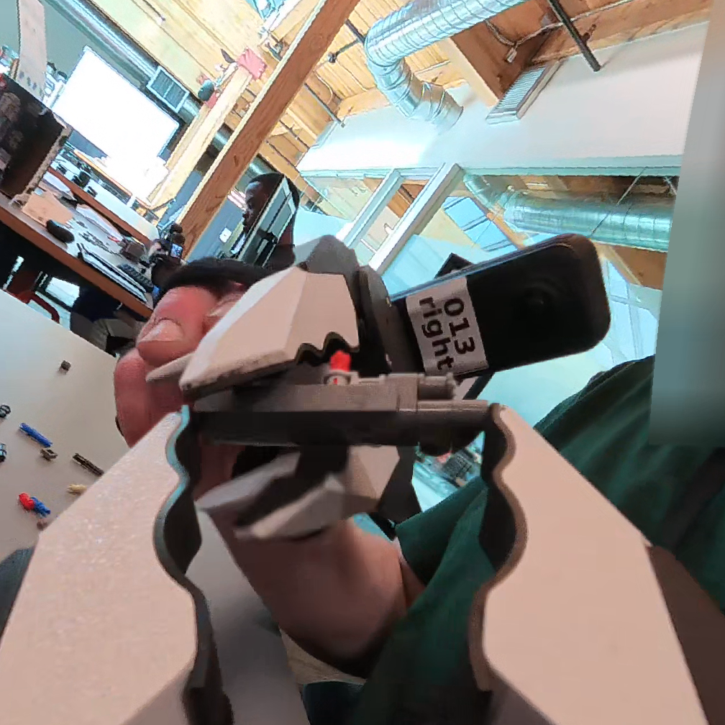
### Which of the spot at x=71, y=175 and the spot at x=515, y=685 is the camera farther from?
spot at x=71, y=175

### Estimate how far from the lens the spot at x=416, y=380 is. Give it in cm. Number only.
13.7

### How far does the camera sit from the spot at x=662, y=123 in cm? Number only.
310.9

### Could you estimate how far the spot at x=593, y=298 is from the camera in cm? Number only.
22.8

